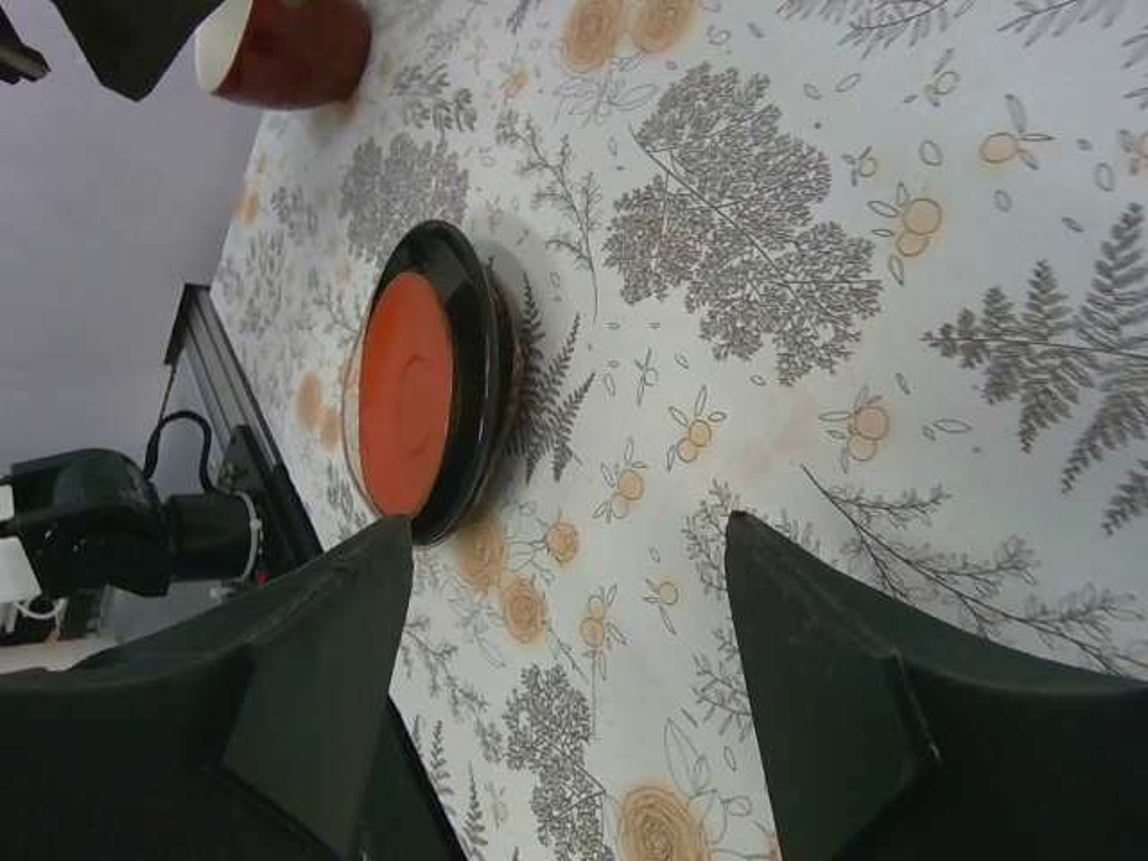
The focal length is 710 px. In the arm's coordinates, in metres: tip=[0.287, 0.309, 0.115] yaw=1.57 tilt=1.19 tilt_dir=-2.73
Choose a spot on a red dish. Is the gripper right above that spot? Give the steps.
Red dish: pixel (408, 354)
Spot straight below the gripper: (801, 533)
Offset right in the picture ≈ -0.193 m
Offset up in the picture ≈ 0.090 m
Picture right, in the arm's axes = (cos(yaw), sin(yaw)) = (cos(1.57), sin(1.57)) = (0.001, 1.000)
Picture up, in the arm's axes = (-sin(yaw), cos(yaw)) = (-1.000, 0.001)
Move = offset right × picture right + offset up × picture up = -0.193 × (0.001, 1.000) + 0.090 × (-1.000, 0.001) = (-0.090, -0.193) m
New position = tip + move = (0.287, 0.309) + (-0.090, -0.193) = (0.197, 0.116) m
Distance to move = √((-0.090)² + (-0.193)²) = 0.213 m
Lined up (within 0.02 m)? 0.213 ≥ 0.02, so no
